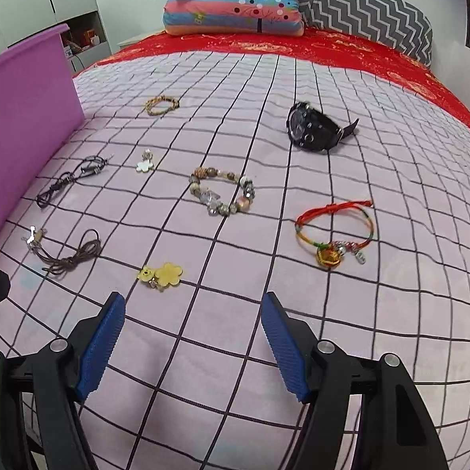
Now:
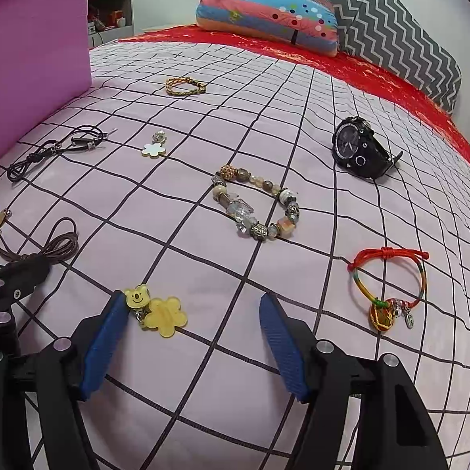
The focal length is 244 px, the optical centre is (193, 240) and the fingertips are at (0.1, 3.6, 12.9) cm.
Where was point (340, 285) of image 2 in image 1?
[289, 238]
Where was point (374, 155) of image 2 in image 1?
[319, 131]
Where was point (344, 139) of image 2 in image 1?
[295, 122]
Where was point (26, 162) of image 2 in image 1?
[49, 191]
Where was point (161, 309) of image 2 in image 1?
[164, 272]
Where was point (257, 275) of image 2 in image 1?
[223, 237]
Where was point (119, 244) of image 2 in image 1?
[129, 237]
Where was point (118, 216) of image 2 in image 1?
[127, 218]
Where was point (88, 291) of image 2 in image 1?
[115, 269]
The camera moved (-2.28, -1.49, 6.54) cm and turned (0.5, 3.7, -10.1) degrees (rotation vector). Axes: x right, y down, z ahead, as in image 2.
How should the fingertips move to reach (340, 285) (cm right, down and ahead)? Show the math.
Match in image 1: (289, 238)
Lens distortion: too large to triangulate
Estimated depth ≈ 12.3 cm
Right of the camera ≈ 8.6 cm
Down from the camera ≈ 2.7 cm
Offset = (right, down, depth) - fingertips = (8.6, 2.7, 12.3) - (0.1, 3.6, 12.9) = (8.5, -0.9, -0.6) cm
Would closing now pinch that exact spot? no
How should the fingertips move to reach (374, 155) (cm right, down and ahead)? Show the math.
Match in image 1: (319, 131)
Lens distortion: too large to triangulate
Estimated depth ≈ 16.9 cm
Right of the camera ≈ 16.8 cm
Down from the camera ≈ -7.9 cm
Offset = (right, down, depth) - fingertips = (16.8, -7.9, 16.9) - (0.1, 3.6, 12.9) = (16.7, -11.5, 4.0) cm
Would closing now pinch that exact spot? no
